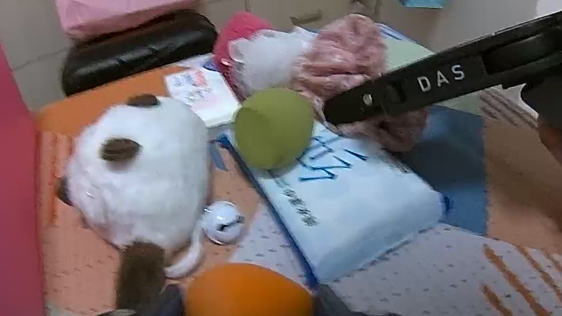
For an arm entering from the left edge of the camera's view, which of the blue tissue pack seen at column 352, row 204 or the small bell seen at column 223, row 224 is first in line? the small bell
Which half of the photo would a careless crop have to discard to lose the white plush seen at column 139, row 182, left or right? left
Suppose the green sponge seen at column 274, row 129 is to be moved into the white plush seen at column 139, row 182's column of the photo. Is the needed shift toward the right? no
If the black suitcase seen at column 139, row 45 were slid straight up to the top edge of the photo, would it still be in the left half? yes
